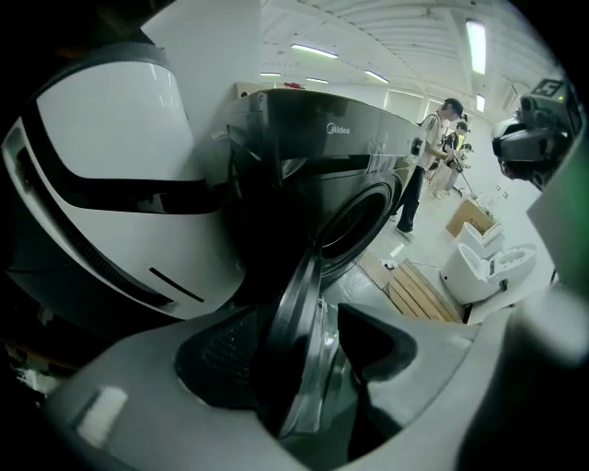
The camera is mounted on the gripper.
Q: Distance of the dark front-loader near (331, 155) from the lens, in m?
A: about 0.201 metres
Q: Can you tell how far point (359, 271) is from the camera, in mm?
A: about 883 millimetres
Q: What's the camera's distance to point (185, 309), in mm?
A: about 357 millimetres
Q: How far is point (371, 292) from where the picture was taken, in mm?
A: about 804 millimetres
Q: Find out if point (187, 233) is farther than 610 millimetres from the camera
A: no
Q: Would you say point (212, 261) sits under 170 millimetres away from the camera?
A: no
